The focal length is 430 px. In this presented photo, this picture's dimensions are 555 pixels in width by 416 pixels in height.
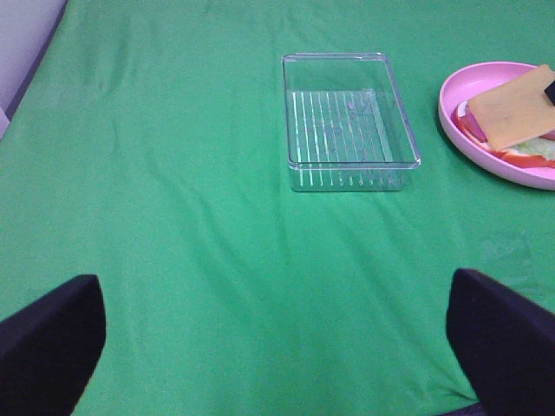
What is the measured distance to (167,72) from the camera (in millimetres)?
585

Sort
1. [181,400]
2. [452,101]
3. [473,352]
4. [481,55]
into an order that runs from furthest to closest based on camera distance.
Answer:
[481,55] → [452,101] → [181,400] → [473,352]

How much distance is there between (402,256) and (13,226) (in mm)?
378

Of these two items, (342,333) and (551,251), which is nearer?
(342,333)

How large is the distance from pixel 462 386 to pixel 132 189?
1.164ft

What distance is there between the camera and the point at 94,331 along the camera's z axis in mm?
114

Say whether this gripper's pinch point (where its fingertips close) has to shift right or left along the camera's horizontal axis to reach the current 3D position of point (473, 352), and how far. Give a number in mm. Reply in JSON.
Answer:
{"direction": "right", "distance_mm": 50}

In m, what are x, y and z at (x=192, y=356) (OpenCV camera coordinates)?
(-0.067, 0.135, 0.346)

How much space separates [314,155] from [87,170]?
0.825 feet

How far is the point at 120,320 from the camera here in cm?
36.4

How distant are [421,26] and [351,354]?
53.6cm

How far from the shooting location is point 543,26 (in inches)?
27.08

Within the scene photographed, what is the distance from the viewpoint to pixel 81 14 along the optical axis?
2.207ft

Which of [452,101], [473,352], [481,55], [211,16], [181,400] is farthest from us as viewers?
[211,16]

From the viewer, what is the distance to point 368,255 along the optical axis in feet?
1.35

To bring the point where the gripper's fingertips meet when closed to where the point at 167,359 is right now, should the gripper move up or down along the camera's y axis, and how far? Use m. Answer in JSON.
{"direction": "down", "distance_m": 0.104}

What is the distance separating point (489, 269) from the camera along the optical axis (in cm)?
40.5

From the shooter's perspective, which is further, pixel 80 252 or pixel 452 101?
pixel 452 101

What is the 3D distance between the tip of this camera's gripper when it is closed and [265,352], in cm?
25.1

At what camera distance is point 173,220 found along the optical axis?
1.412 feet

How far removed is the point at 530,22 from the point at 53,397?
2.679 feet

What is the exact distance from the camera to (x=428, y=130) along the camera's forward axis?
52.6 centimetres

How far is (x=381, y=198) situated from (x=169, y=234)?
8.72 inches

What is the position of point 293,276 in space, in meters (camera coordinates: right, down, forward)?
(0.016, 0.081, 0.394)

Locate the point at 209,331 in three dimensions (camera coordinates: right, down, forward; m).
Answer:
(-0.056, 0.119, 0.359)

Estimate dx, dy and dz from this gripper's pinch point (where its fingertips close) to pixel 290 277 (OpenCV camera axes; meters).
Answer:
(0.014, 0.050, 0.272)
